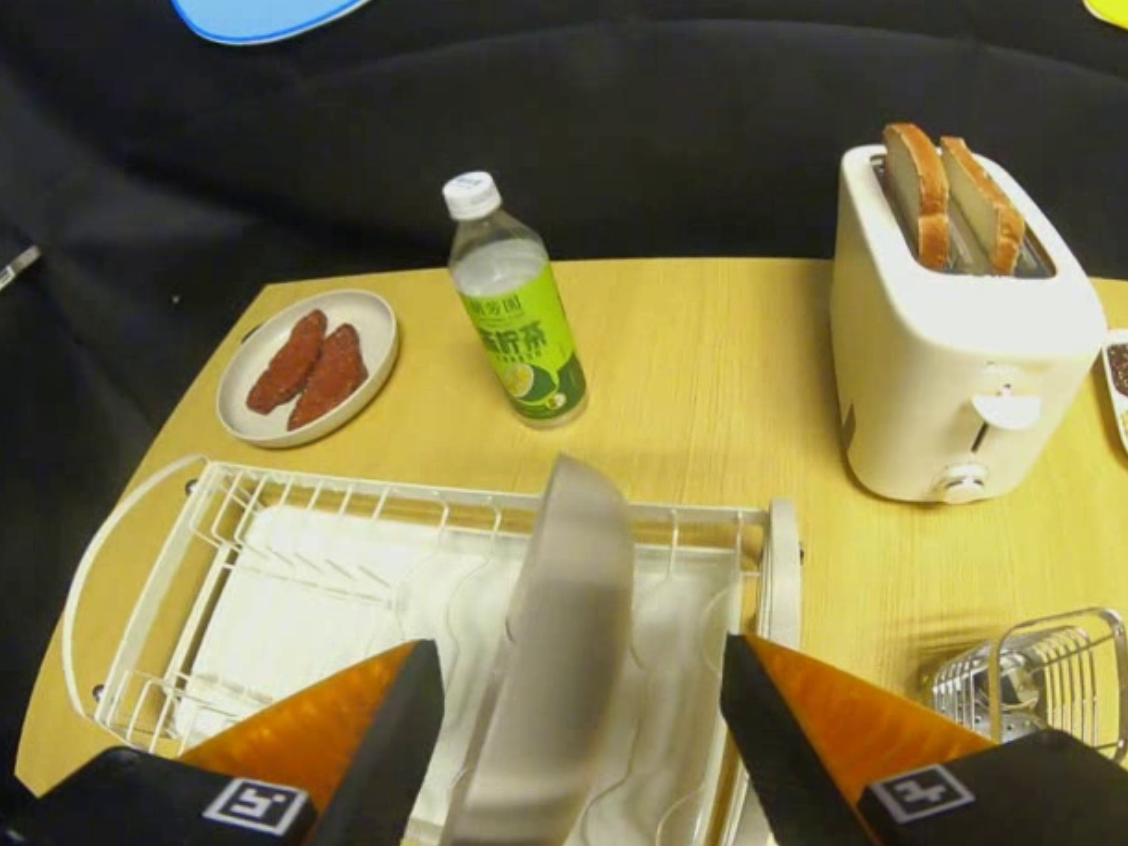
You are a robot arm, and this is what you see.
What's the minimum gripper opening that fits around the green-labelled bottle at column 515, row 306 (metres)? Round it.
0.06 m

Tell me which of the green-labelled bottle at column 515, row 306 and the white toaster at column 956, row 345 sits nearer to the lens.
the white toaster

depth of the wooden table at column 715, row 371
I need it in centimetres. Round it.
45 cm

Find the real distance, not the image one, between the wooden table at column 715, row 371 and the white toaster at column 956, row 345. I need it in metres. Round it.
0.23 m

